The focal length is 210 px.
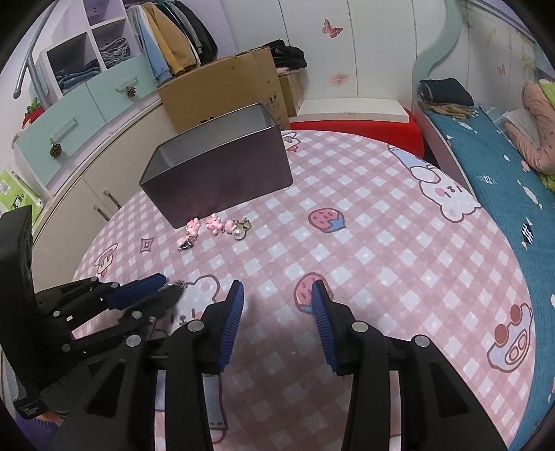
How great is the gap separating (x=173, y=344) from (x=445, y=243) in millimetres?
192

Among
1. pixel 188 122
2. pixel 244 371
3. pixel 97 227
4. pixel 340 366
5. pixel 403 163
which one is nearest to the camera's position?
pixel 340 366

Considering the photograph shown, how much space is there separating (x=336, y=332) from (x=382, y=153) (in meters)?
0.220

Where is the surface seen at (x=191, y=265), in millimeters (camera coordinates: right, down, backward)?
(-79, 30, -184)

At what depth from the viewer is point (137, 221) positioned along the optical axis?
255 mm

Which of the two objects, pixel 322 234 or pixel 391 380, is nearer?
pixel 391 380

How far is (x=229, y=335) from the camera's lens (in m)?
0.081

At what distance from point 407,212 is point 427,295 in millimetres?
77

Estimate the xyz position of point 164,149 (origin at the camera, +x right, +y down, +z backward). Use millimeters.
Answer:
(-148, -107, -233)

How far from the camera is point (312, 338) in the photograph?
0.124m

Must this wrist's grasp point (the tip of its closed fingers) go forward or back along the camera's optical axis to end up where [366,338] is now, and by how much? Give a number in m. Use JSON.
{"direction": "back", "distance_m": 0.061}

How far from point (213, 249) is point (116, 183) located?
29.08 inches

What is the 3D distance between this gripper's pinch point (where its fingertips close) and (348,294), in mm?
47

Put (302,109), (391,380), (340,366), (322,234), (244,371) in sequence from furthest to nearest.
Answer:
(302,109), (322,234), (244,371), (391,380), (340,366)

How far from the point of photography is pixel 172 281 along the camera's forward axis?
0.581 ft

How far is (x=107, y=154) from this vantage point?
0.563 m

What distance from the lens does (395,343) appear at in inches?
2.63

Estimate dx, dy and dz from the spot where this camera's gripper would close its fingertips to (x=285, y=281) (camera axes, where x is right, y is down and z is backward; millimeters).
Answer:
(4, -1, -25)

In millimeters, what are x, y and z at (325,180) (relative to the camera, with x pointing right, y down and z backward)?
(48, -54, -212)

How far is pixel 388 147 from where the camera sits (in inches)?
8.89

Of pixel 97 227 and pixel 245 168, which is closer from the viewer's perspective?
pixel 245 168

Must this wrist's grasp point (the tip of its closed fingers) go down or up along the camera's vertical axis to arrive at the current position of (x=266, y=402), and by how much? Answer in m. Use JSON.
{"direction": "down", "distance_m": 0.069}

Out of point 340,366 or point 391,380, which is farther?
point 391,380

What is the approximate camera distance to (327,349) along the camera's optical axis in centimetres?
7.7

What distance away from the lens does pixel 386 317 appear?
0.393 ft

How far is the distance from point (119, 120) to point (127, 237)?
0.816 m

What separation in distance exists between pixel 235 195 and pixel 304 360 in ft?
0.528
